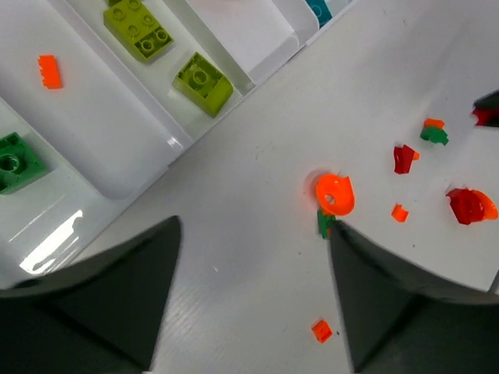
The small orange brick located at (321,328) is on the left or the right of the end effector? right
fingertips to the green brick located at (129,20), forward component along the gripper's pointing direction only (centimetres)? approx. 19.1 cm
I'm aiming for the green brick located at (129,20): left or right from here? left
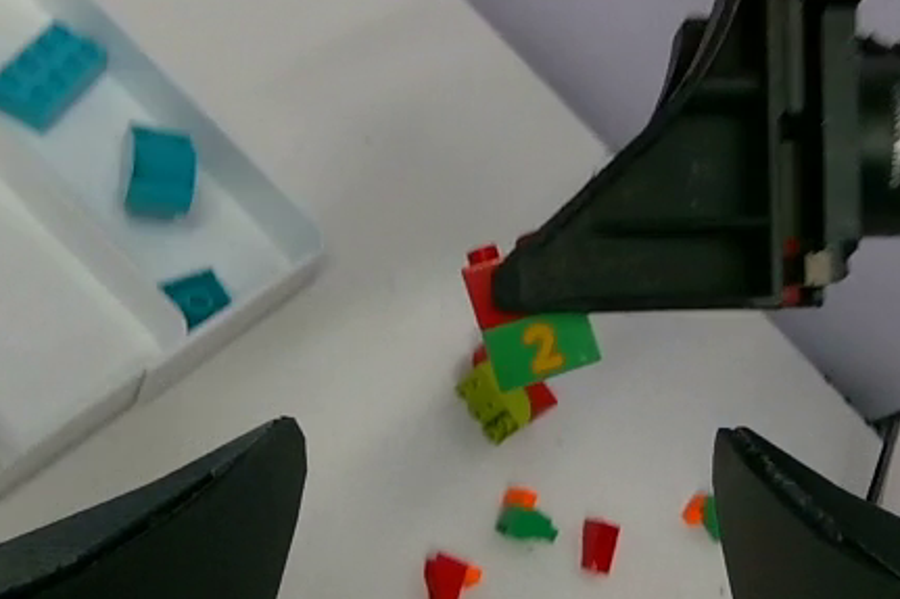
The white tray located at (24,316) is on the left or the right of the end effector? left
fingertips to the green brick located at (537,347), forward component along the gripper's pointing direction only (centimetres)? approx. 7.7 cm
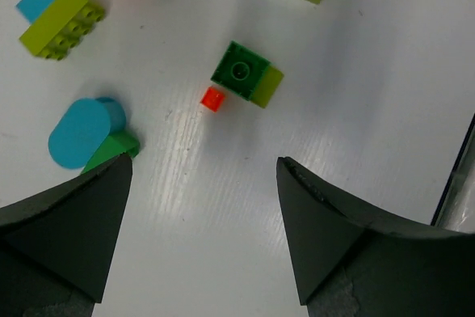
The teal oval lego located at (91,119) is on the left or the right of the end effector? left
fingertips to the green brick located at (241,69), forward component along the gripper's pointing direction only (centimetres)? approx. 9.5 cm
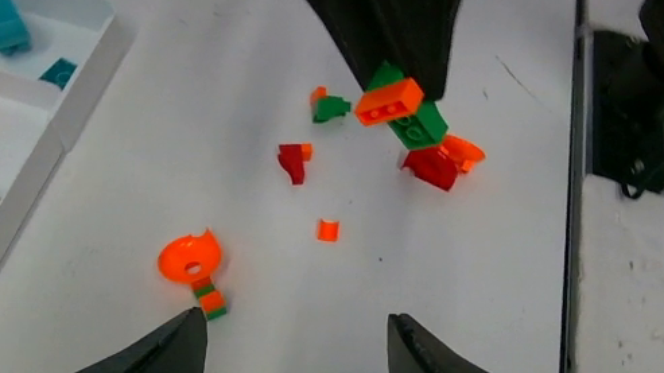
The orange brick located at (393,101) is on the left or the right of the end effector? right
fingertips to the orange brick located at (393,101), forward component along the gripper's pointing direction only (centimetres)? approx. 7.5 cm
